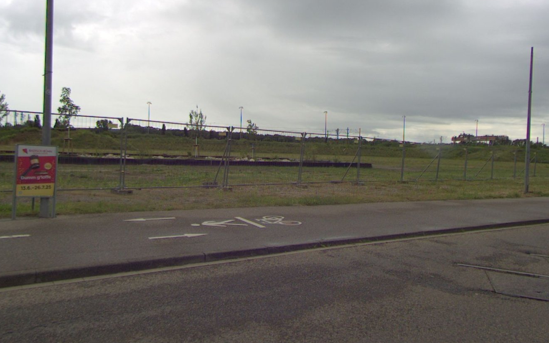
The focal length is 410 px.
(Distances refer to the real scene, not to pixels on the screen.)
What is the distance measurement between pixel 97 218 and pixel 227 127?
20.9 ft

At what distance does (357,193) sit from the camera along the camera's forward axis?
1291 centimetres

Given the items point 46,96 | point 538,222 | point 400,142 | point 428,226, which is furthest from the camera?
point 400,142

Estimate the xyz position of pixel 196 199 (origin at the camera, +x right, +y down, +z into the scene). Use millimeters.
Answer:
(-1913, 658, 10009)

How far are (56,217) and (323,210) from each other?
558 cm

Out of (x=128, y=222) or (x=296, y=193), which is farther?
(x=296, y=193)

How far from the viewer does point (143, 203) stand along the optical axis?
8.85 meters

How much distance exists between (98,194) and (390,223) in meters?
7.02

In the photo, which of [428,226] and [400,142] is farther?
[400,142]

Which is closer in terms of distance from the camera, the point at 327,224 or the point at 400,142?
the point at 327,224

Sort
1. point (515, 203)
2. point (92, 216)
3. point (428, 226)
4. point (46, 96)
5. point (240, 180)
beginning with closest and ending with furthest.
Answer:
point (46, 96) < point (92, 216) < point (428, 226) < point (515, 203) < point (240, 180)

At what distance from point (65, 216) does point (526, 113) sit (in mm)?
16621

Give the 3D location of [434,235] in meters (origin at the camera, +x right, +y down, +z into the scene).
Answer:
(2.85, 1.09, 7.76)

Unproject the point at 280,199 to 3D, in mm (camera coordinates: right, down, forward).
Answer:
(134, 676, 10288)

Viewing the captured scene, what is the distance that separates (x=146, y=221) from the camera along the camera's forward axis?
714 cm

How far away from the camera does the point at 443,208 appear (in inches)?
432

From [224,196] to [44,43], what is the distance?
5.51 m

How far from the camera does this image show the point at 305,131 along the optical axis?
1550 centimetres

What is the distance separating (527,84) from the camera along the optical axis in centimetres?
1660

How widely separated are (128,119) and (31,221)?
4649 mm

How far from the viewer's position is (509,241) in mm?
7769

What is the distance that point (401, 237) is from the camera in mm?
7519

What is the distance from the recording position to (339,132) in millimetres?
17002
